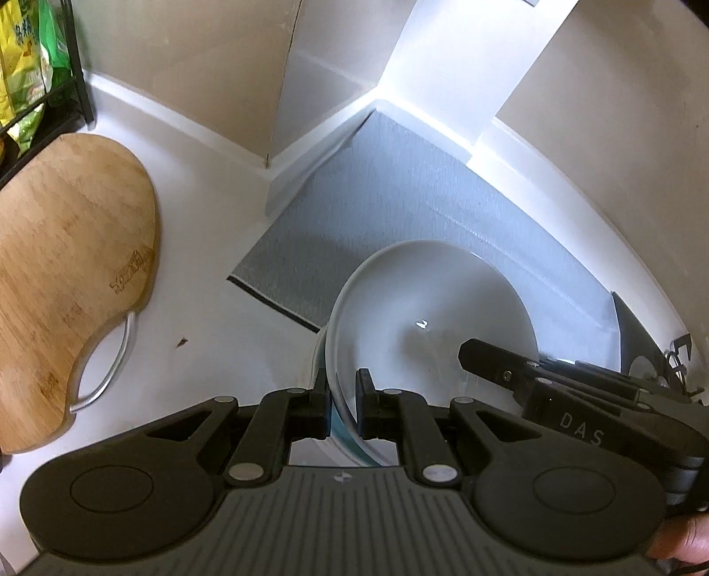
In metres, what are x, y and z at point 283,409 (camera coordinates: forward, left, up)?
(0.094, 0.018, -0.029)

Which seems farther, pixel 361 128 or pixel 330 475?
pixel 361 128

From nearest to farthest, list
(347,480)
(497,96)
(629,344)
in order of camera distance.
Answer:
(347,480), (497,96), (629,344)

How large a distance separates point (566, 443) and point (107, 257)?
1.045ft

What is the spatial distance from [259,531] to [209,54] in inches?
11.60

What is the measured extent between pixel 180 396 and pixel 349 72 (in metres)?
0.326

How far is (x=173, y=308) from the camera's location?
0.256 m

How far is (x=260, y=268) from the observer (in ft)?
0.944

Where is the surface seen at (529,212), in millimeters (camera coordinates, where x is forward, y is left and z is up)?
(450, -279, 147)

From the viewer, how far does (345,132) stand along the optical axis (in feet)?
1.172

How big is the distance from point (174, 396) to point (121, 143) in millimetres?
299

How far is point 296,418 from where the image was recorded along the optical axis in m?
0.101

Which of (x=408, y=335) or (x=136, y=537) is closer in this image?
(x=136, y=537)

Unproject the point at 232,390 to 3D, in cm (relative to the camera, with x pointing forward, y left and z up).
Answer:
(24.2, 8.4, -6.1)

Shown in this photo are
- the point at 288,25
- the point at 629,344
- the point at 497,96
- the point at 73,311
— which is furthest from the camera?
the point at 629,344

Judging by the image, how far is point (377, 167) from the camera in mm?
368

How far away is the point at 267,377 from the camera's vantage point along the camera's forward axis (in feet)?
0.833

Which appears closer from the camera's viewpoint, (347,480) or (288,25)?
(347,480)

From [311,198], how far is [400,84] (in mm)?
203

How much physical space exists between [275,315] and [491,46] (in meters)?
0.367

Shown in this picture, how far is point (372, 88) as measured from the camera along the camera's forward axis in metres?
0.366

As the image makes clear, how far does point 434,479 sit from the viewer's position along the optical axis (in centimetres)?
6.1

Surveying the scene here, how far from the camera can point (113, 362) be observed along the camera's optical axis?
0.221 m
